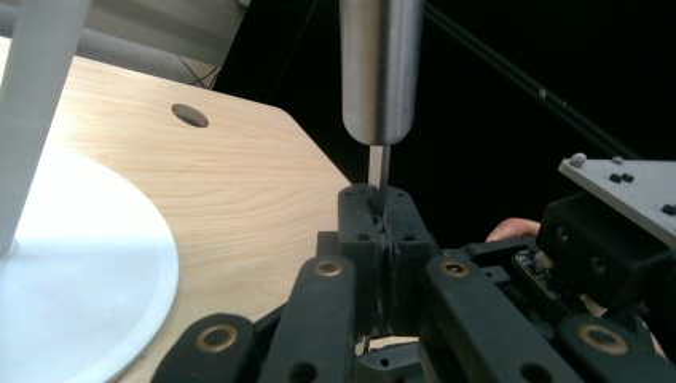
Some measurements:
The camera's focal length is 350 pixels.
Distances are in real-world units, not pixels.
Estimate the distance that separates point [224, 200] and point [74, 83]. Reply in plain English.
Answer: The 3D distance between point [224, 200] and point [74, 83] comes to 19.6 cm.
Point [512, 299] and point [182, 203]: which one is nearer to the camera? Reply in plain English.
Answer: Of point [182, 203] and point [512, 299], the one nearer the lens is point [512, 299].
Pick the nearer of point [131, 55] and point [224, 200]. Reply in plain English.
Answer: Between point [131, 55] and point [224, 200], the one closer to the camera is point [224, 200].
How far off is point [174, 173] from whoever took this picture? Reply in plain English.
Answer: In camera coordinates, point [174, 173] has a depth of 35.1 cm.
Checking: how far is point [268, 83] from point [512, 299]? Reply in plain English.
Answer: As the crow flies, point [268, 83] to point [512, 299] is 142.4 cm.
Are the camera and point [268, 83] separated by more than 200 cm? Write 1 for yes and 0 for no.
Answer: 0
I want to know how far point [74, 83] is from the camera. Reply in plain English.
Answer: Point [74, 83] lies at roughly 35.7 cm from the camera.
